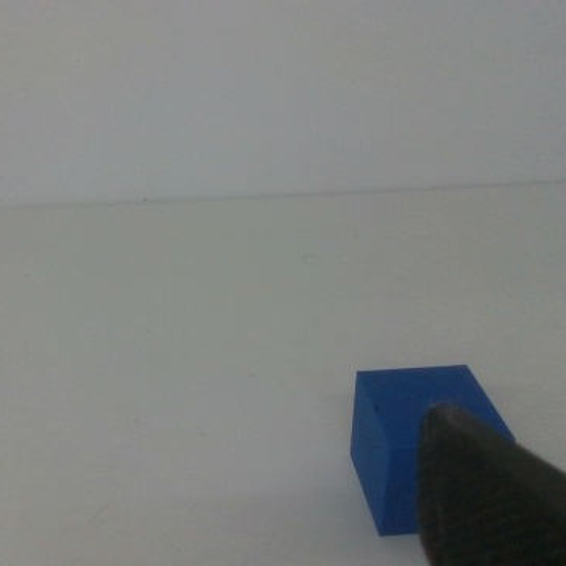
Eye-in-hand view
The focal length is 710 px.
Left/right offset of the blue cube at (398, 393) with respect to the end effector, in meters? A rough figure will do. 0.09m right, roughly.
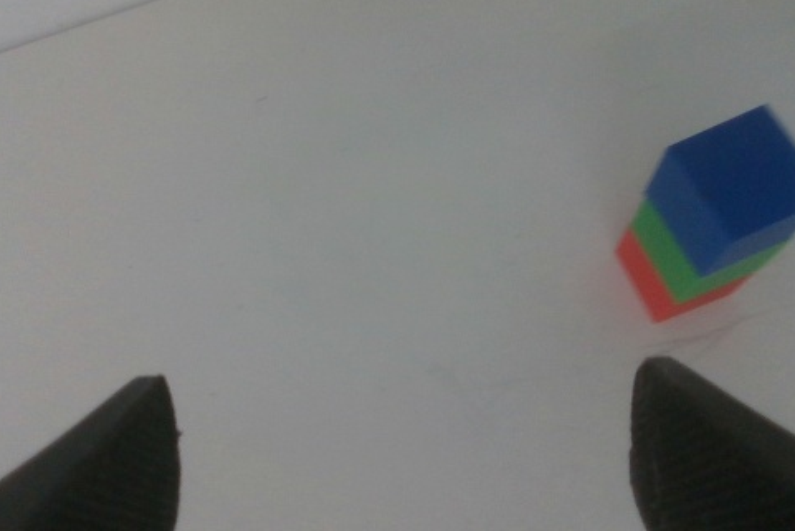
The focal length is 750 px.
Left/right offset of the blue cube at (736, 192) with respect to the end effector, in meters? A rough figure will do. 0.14m right, roughly.
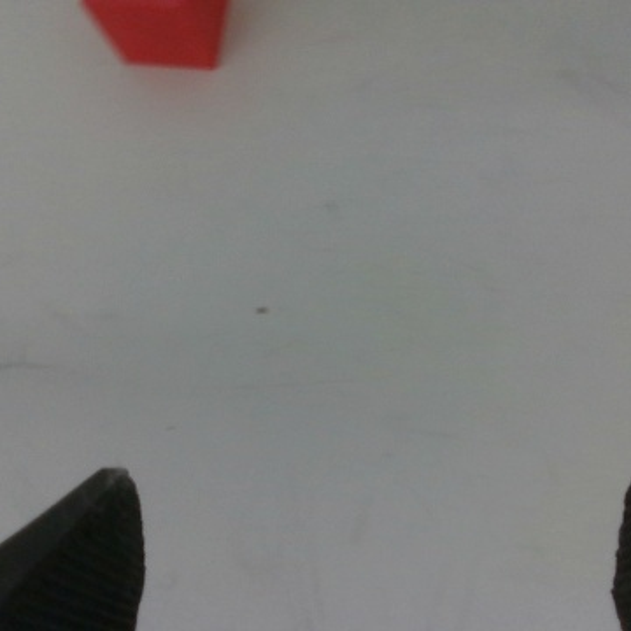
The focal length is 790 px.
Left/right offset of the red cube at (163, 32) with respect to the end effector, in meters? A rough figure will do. 0.09m left, roughly.
